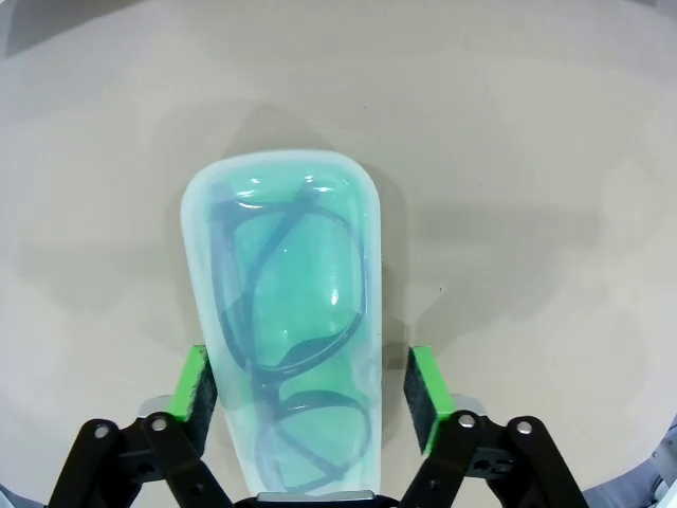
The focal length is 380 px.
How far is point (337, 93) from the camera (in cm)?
12.2
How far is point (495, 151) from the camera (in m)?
0.130
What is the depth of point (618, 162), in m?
0.131
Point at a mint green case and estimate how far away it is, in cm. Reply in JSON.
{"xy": [280, 224], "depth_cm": 11.9}
